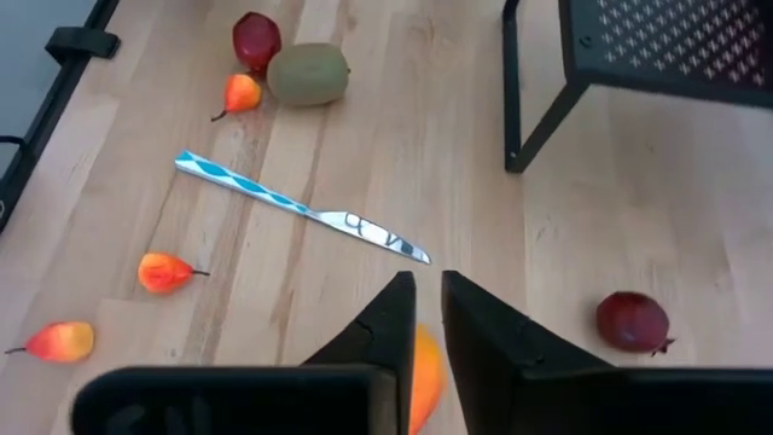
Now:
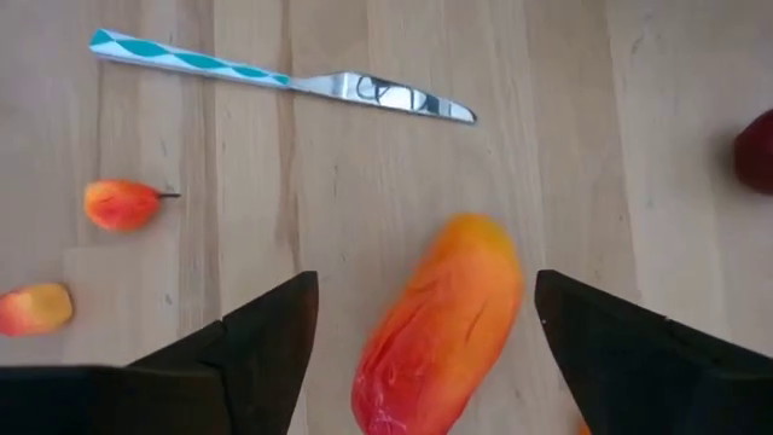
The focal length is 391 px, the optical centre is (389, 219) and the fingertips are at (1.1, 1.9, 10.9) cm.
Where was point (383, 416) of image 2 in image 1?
out of view
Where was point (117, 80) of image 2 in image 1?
[184, 185]
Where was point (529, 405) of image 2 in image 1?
out of view
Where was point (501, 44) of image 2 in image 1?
[454, 215]
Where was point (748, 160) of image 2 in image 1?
[601, 320]
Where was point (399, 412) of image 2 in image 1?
out of view
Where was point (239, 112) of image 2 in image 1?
[265, 224]
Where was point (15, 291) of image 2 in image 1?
[63, 323]
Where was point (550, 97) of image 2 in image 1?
[482, 256]
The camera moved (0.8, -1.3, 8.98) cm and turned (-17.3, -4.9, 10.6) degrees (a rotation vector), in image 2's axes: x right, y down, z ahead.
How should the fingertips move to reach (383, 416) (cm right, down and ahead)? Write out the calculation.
Same point in image 1: out of view, so can't triangulate
Depth by eye ≈ 16.9 cm
Right of the camera = (x − centre x) × depth / focal length = (383 − 389) × 16.9 / 391 = -0.3 cm
Down from the camera = (y − centre y) × depth / focal length = (416 − 219) × 16.9 / 391 = 8.5 cm
From the fingertips = (right, down, depth) − fingertips = (-0.3, 8.5, 16.9) − (1.1, 1.9, 10.9) = (-1.4, 6.6, 6.0) cm
Would closing now pinch that exact spot? no
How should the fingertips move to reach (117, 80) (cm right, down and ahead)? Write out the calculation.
Same point in image 1: (184, 185)
Lens distortion: small
Without the rotation = (184, 185) rotated by (17.3, 4.9, -10.6) degrees = (201, 101)
Disparity in x = 201 − 117 = 84 px
Pixels from centre = 201 − 389 = -188 px
Depth = (focal length × move right − pixels from centre × move ahead) / disparity = (391 × 0.8 − (-188) × 8.98) / 84 = (312.8 − (-1688.24)) / 84 = 2001.04 / 84 = 23.8 cm
Right of the camera ≈ -16.8 cm
Down from the camera ≈ -8.6 cm
From the fingertips = (right, down, depth) − fingertips = (-16.8, -8.6, 23.8) − (1.1, 1.9, 10.9) = (-17.9, -10.5, 12.9) cm
Would closing now pinch that exact spot? no
